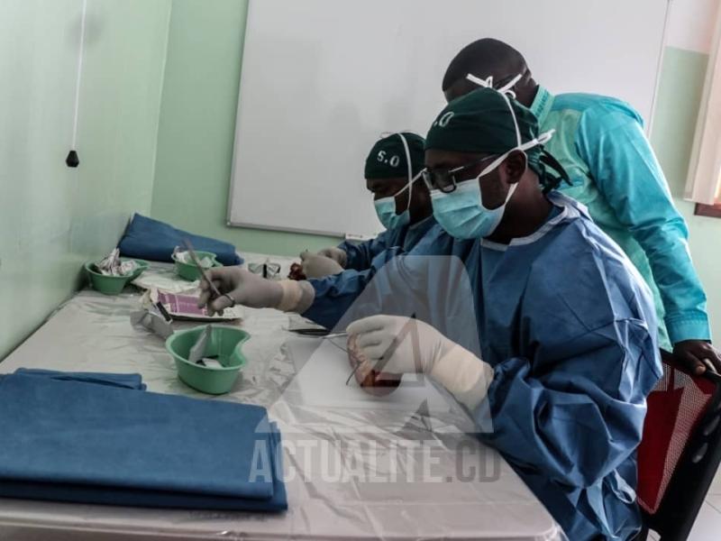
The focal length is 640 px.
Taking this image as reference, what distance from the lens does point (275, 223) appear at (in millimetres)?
2689

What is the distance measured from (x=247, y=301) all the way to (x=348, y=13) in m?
1.68

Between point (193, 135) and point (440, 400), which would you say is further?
point (193, 135)

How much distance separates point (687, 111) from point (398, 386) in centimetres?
239

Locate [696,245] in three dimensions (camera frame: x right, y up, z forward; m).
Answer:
(1.53, 0.11, 2.92)

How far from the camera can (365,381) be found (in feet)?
3.51

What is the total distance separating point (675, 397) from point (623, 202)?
0.52 m

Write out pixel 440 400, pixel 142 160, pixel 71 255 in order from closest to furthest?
1. pixel 440 400
2. pixel 71 255
3. pixel 142 160

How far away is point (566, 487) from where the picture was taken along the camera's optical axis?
0.92 meters

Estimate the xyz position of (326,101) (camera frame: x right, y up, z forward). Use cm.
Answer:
(-14, 69, 263)

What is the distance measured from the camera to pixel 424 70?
2658 mm

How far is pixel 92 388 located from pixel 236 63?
6.54 feet

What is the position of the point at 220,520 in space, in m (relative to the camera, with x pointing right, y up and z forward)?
(-0.15, -0.26, 0.66)

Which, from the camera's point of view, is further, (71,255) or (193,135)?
(193,135)

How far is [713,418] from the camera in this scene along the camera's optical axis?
40.7 inches

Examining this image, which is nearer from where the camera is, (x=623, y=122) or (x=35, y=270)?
(x=35, y=270)

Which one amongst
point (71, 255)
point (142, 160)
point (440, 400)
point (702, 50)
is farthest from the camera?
point (702, 50)

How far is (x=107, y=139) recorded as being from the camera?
169cm

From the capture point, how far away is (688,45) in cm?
279

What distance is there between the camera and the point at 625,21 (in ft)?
8.91

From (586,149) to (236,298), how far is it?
905 millimetres

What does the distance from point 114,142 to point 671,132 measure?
2.34 metres

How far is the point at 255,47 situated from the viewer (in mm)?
2547
